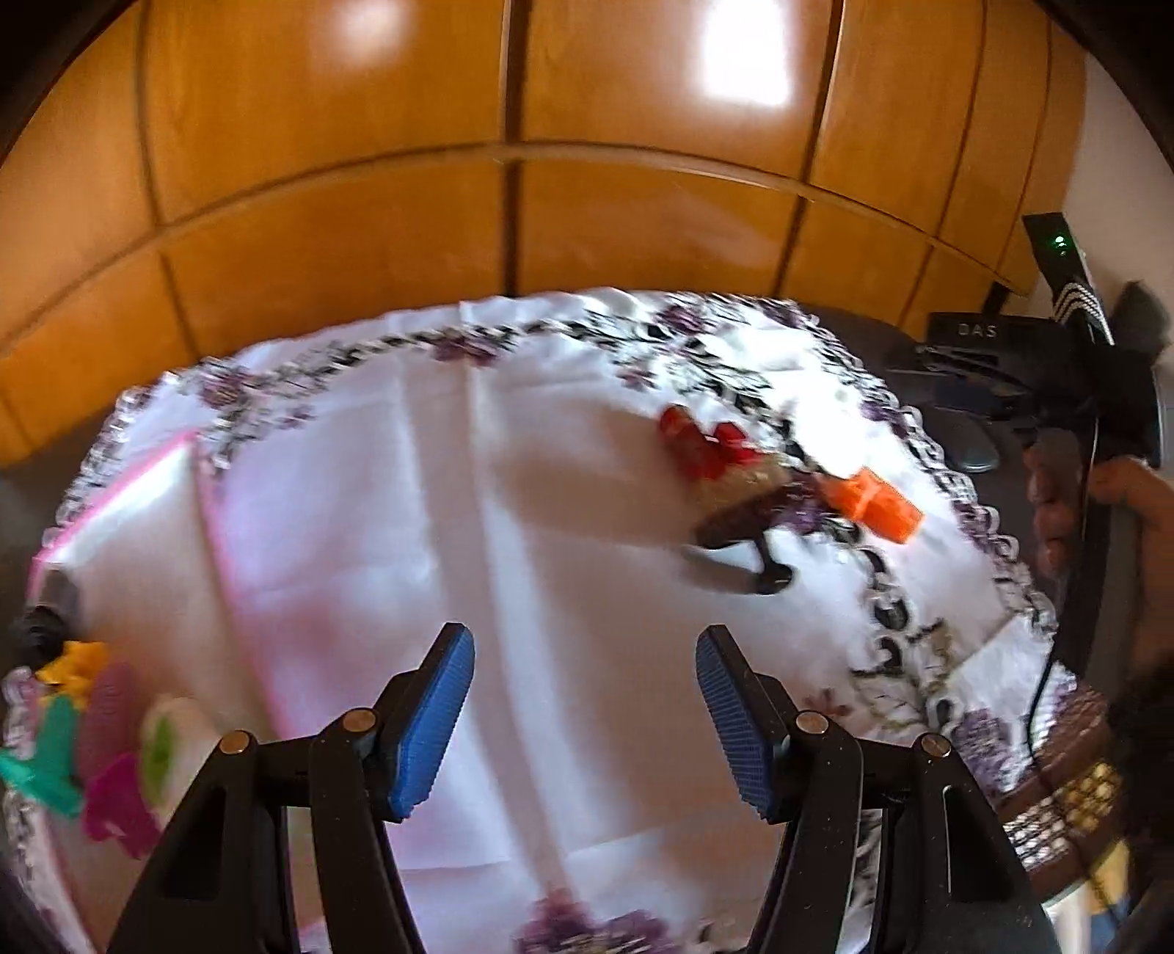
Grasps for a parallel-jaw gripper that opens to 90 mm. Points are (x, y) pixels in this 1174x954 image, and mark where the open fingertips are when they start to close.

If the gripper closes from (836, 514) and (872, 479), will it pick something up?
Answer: Yes

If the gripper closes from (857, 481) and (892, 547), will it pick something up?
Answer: No

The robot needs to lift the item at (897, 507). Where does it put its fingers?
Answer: [[834, 476], [919, 536]]

